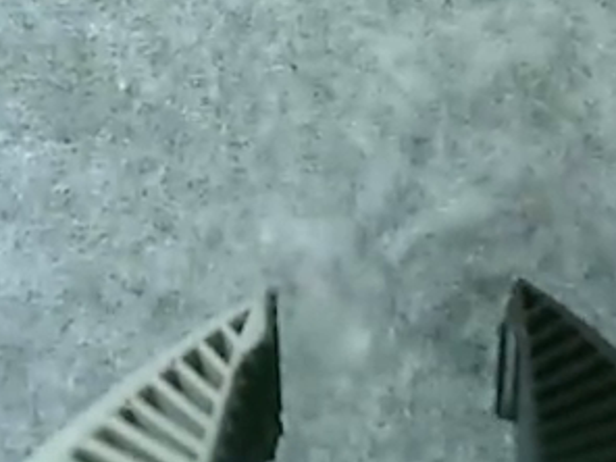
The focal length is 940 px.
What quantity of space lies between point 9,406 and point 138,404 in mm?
79

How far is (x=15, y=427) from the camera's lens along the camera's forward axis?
17.5 cm

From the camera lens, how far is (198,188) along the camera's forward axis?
0.591ft

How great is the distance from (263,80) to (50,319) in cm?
6.0

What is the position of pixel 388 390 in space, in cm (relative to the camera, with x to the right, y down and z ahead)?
(1.4, 2.8, 16.8)

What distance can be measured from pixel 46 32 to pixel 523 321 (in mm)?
117

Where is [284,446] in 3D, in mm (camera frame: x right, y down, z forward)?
(-4, 37, 168)

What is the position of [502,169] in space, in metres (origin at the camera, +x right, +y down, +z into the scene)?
(0.036, -0.011, 0.173)

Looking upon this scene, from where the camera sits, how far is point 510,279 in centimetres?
16.9

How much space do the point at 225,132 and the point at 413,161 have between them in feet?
0.12

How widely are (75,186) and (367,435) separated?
0.238 ft

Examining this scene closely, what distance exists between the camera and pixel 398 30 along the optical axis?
182 mm

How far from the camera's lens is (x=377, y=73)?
181mm

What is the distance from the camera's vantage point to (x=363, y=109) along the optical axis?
7.07 inches

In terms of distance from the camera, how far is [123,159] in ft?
0.60

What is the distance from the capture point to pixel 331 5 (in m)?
0.18

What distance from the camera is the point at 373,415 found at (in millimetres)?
167
